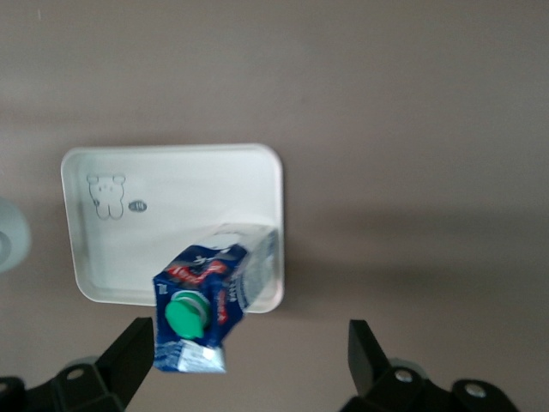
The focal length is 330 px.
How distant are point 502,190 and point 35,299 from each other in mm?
673

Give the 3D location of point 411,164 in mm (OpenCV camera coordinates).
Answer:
(156, -50, 384)

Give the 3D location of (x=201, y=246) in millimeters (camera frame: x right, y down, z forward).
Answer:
(-73, 38, 320)

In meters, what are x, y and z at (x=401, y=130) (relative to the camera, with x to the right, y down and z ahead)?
(0.143, -0.089, 0.379)

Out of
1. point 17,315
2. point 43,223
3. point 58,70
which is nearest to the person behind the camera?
point 58,70

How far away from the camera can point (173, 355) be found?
9.69 inches

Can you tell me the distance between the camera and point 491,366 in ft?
1.333

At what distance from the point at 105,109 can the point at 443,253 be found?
468 mm

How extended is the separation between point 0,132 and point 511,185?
2.223ft

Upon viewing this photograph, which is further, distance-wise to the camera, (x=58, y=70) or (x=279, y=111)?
(x=58, y=70)

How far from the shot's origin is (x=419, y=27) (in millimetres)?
358

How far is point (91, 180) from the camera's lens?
464 millimetres

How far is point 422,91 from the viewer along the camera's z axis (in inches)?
14.50

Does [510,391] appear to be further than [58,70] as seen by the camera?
No

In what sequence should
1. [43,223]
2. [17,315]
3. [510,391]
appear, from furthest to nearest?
[17,315] → [43,223] → [510,391]

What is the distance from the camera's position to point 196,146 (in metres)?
0.425

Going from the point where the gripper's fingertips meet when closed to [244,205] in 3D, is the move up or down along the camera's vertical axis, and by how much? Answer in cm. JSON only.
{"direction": "up", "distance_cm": 6.2}

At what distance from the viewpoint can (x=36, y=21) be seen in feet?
1.435

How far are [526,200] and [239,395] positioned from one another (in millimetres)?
449

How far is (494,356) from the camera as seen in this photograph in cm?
40.4

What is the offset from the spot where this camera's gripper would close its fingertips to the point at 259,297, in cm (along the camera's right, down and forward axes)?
(-1.2, 5.9, 27.2)

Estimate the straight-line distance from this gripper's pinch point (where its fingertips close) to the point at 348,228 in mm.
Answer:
267

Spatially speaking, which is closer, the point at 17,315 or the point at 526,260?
the point at 526,260

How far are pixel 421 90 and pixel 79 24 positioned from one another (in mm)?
436

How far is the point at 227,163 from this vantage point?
16.63 inches

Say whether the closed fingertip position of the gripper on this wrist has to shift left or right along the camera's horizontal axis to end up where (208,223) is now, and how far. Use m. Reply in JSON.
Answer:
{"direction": "left", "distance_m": 0.080}

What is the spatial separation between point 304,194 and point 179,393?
14.14 inches
